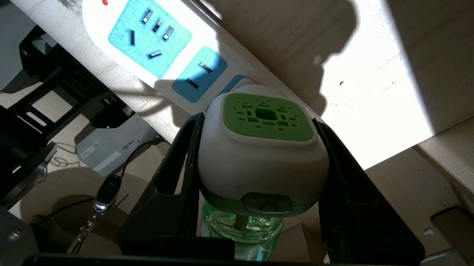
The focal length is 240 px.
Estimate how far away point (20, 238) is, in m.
0.263
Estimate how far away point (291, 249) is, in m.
1.370
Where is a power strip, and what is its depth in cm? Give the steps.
Position in the image: (186, 67)
Edge pixels: (172, 100), (223, 29)
Size in the image = √((223 − 172)² + (100 − 29)²) = 87 px
Real size ≈ 6.0 cm
Depth = focal length × real size / size in the image = 240 × 6.0 / 87 = 16.6 cm
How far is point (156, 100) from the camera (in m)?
0.198
